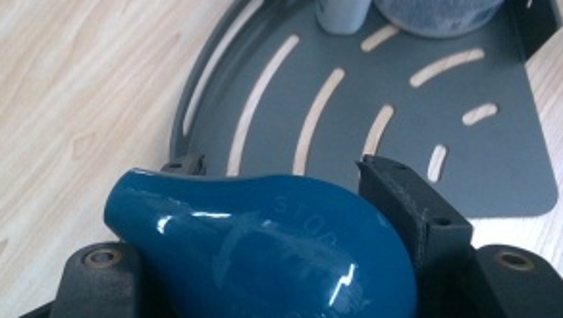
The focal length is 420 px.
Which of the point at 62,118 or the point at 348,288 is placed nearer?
the point at 348,288

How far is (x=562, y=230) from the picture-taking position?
252mm

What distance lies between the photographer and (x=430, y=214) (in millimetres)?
82

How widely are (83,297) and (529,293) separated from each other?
67 millimetres

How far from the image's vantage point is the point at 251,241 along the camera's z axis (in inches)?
2.88

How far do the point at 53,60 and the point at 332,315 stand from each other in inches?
11.45

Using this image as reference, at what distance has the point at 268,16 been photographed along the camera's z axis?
0.974ft

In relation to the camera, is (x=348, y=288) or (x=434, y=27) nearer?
(x=348, y=288)

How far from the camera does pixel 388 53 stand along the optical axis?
29.1cm

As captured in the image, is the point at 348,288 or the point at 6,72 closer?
the point at 348,288

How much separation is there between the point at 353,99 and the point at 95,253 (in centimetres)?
22.7

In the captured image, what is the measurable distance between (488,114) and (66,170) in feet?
0.89

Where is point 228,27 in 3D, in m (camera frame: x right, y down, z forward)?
(-0.033, -0.081, 0.260)

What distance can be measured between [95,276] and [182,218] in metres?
0.02

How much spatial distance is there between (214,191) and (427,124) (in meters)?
0.22

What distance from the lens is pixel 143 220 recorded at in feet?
0.26

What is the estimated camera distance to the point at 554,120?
27.7 centimetres

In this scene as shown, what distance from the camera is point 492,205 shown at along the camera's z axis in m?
0.26

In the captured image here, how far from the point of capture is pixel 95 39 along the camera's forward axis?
0.29m

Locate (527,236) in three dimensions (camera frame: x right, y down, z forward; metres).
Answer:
(0.140, 0.045, 0.250)

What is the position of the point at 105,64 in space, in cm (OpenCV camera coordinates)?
(-12.3, -6.6, 28.4)
